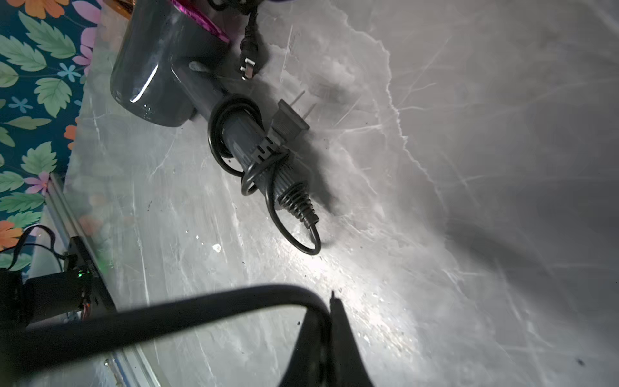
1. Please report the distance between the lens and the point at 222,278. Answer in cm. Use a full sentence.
The distance from the camera to the point at 222,278 is 24cm.
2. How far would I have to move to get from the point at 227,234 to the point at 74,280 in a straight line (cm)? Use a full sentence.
The point at 74,280 lies at a distance from the point at 227,234 of about 35cm.
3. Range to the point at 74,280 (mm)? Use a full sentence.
The point at 74,280 appears at a camera distance of 363mm.
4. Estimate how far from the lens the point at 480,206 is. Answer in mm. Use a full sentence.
The camera sees the point at 480,206 at a depth of 134mm.
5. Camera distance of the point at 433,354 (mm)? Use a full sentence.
The estimated depth of the point at 433,354 from the camera is 143mm.
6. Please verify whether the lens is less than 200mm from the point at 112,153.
No.
